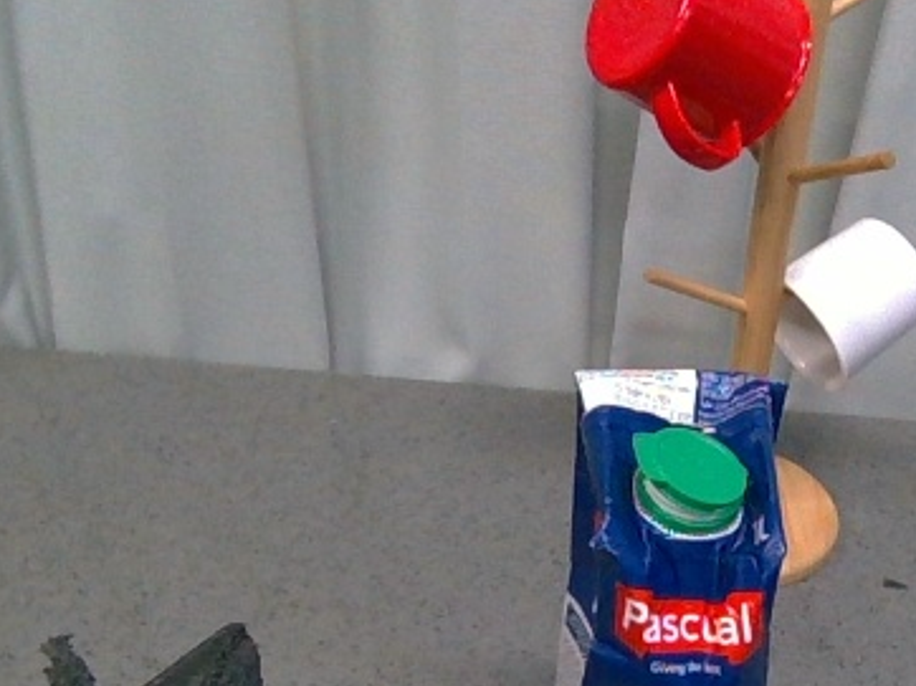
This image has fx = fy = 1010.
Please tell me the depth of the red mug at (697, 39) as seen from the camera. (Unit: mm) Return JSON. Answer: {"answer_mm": 393}
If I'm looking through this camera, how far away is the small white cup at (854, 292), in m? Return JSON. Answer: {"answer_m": 0.510}
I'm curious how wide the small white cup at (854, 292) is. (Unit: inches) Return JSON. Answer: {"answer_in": 2.4}
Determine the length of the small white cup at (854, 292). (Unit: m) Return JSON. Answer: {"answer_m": 0.086}
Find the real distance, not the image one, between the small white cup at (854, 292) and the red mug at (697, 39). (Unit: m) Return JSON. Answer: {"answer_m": 0.168}
